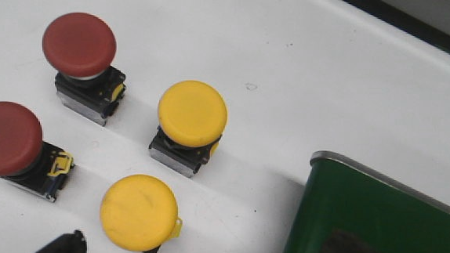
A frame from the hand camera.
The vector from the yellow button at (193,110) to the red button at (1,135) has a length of 9.6 centimeters.
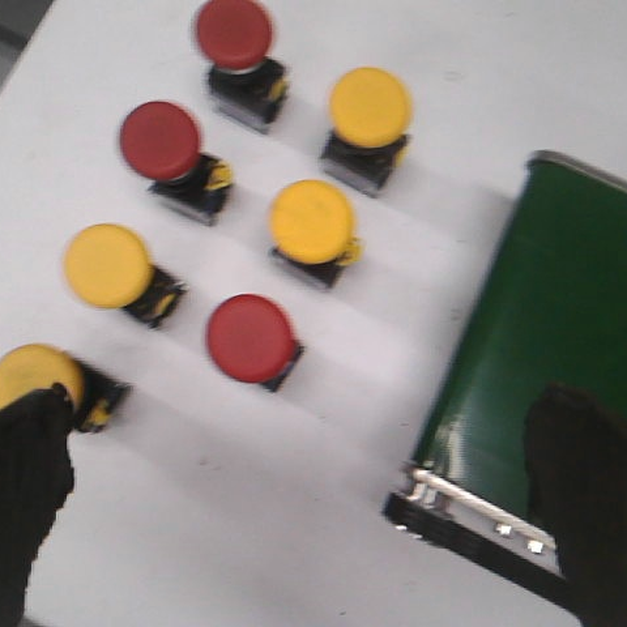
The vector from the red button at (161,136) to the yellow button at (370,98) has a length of 9.5 centimeters.
